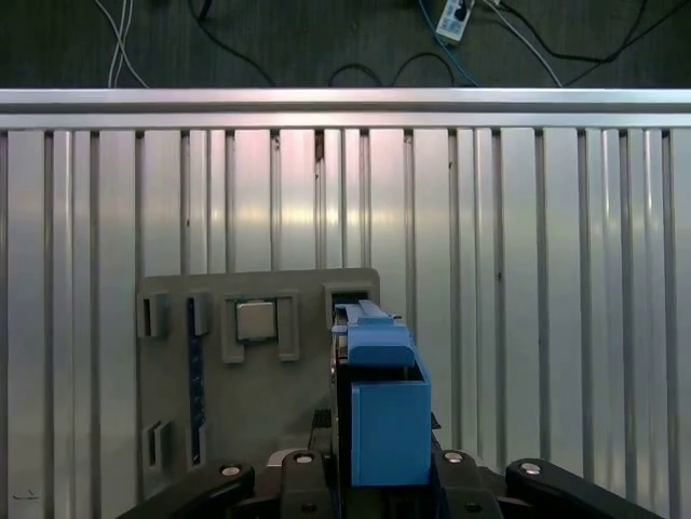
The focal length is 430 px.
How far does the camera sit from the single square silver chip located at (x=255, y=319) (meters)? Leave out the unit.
0.361

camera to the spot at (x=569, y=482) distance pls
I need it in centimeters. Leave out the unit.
10.2

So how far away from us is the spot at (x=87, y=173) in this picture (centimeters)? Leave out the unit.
37.7

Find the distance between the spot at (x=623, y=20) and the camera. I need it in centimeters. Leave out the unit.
126.6

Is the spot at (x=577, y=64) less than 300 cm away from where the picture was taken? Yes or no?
yes

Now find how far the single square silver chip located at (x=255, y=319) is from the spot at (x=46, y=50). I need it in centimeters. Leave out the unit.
133.7

